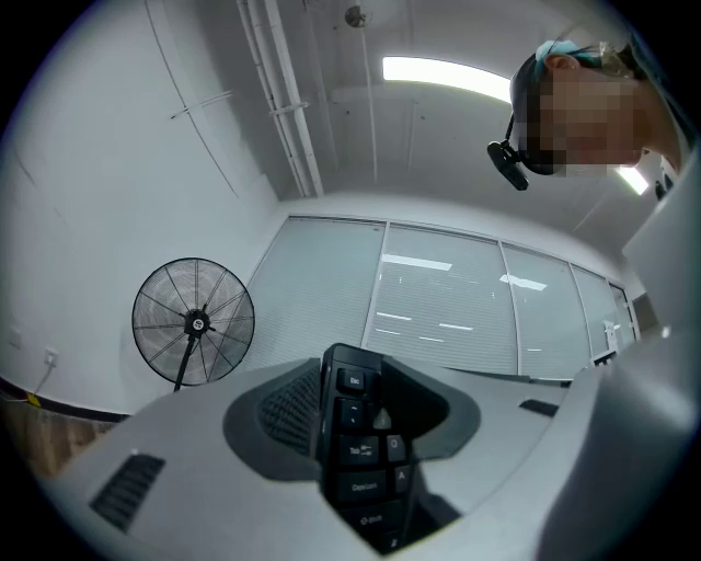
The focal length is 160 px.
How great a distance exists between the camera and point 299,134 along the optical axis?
912 millimetres
